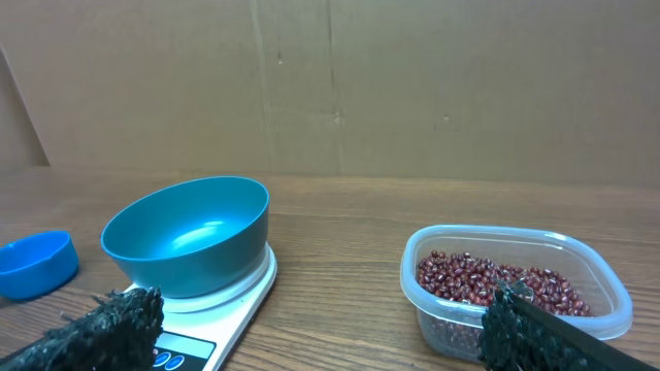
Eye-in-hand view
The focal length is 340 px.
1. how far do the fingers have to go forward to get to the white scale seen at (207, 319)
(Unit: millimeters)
161
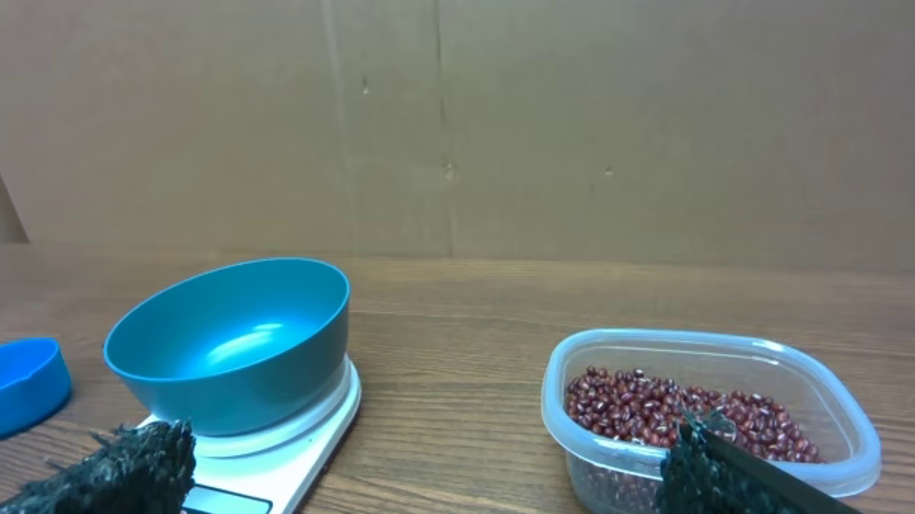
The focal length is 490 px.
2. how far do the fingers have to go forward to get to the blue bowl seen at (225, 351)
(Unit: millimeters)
271
